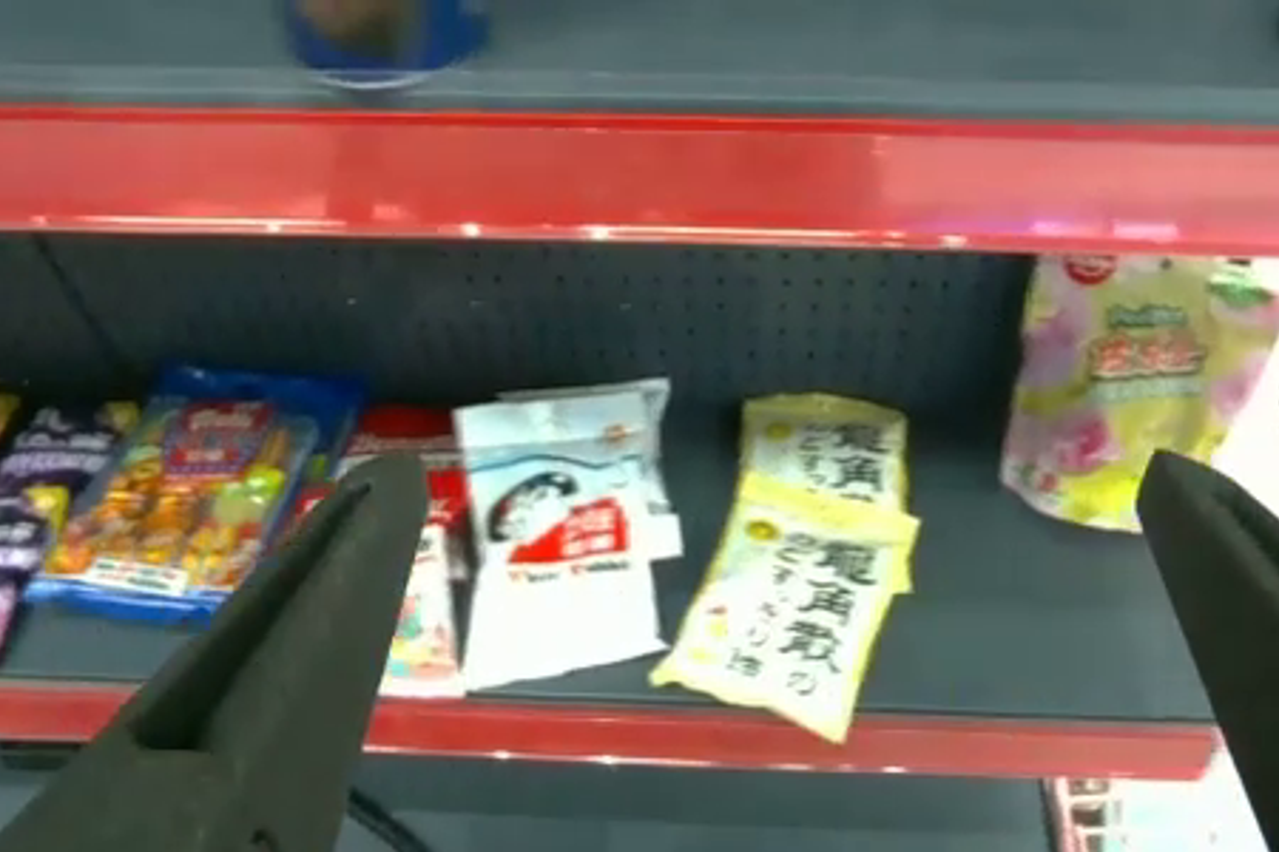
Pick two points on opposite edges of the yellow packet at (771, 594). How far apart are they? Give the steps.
True size ≈ 12.3 cm
Edge pixels: (711, 569), (874, 638)
Size in pixels = √((874 − 711)² + (638 − 569)²) = 177 px
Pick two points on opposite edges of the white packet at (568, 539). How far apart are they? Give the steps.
True size ≈ 11.4 cm
Edge pixels: (476, 545), (635, 535)
Size in pixels = √((635 − 476)² + (545 − 535)²) = 159 px
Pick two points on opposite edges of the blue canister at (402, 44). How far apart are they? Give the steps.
True size ≈ 6.1 cm
Edge pixels: (291, 44), (481, 44)
Size in pixels = 481 − 291 = 190 px
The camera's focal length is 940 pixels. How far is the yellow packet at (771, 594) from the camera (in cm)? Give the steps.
Distance from the camera = focal length × true size / size in pixels = 940 × 12.3 / 177 = 65.3 cm
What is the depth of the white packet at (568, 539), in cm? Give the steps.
Distance from the camera = focal length × true size / size in pixels = 940 × 11.4 / 159 = 67.4 cm
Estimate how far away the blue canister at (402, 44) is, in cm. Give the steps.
Distance from the camera = focal length × true size / size in pixels = 940 × 6.1 / 190 = 30.2 cm
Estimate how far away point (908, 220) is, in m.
0.313
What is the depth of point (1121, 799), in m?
1.032
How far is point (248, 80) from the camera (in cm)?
31.0
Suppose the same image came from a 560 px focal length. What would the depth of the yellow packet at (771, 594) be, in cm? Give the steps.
Distance from the camera = focal length × true size / size in pixels = 560 × 12.3 / 177 = 38.9 cm
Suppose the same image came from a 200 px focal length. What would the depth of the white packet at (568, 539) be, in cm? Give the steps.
Distance from the camera = focal length × true size / size in pixels = 200 × 11.4 / 159 = 14.3 cm
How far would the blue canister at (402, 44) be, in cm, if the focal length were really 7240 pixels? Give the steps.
Distance from the camera = focal length × true size / size in pixels = 7240 × 6.1 / 190 = 232.4 cm
